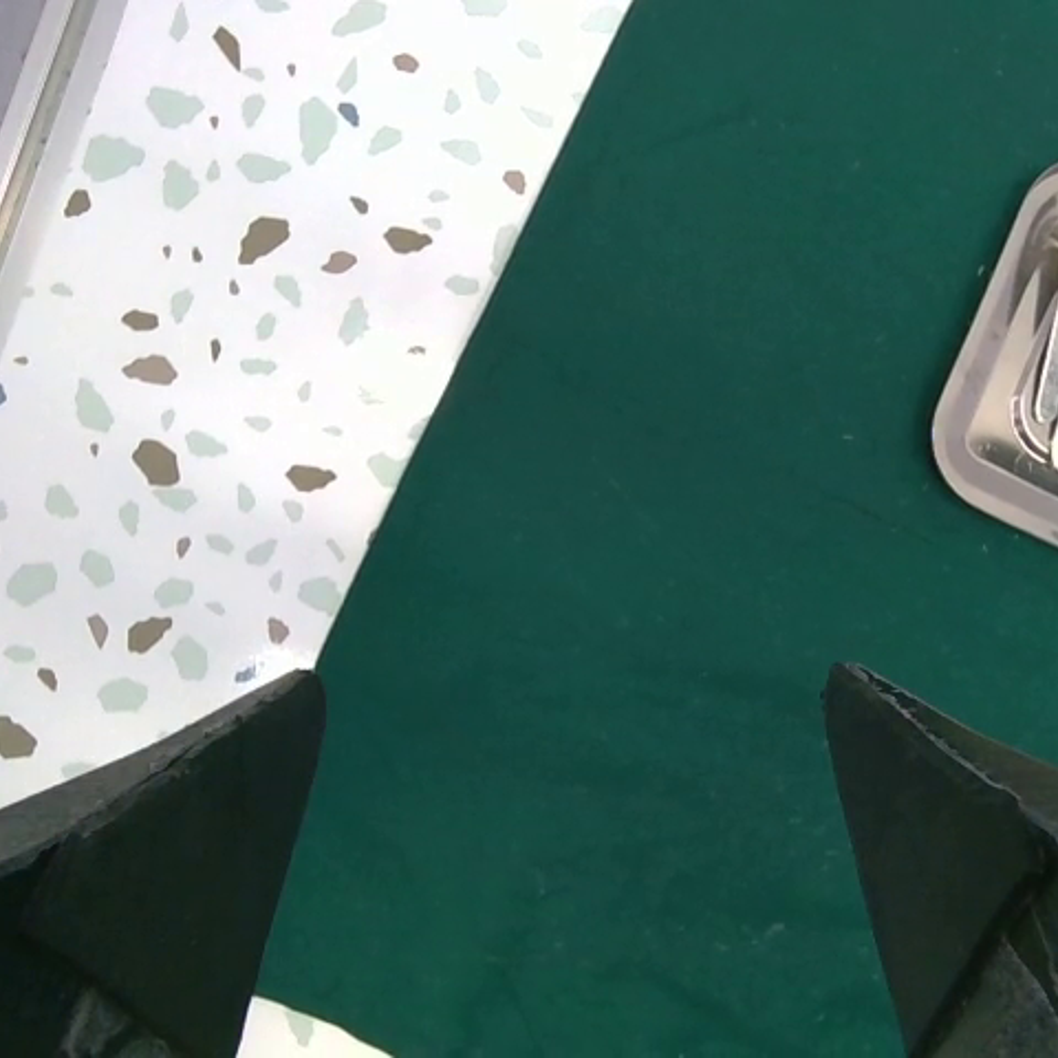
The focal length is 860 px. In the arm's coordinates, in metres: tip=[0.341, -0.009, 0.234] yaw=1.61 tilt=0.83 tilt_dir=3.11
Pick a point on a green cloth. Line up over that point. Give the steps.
Green cloth: at (675, 501)
Where the gripper would land: (553, 583)
Gap right in the image ≈ 0.052 m
Gap up in the image ≈ 0.035 m
Image right, in the arm's axes = (cos(yaw), sin(yaw)) = (cos(1.61), sin(1.61)) = (-0.039, 0.999)
Image up, in the arm's axes = (-sin(yaw), cos(yaw)) = (-0.999, -0.039)
Move = gap right × image right + gap up × image up = 0.052 × (-0.039, 0.999) + 0.035 × (-0.999, -0.039) = (-0.037, 0.051) m
Target = tip + move = (0.341, -0.009) + (-0.037, 0.051) = (0.304, 0.042) m
Length of the move = √((-0.037)² + 0.051²) = 0.063 m
Lined up before moving (within 0.02 m)? 0.063 ≥ 0.02, so no
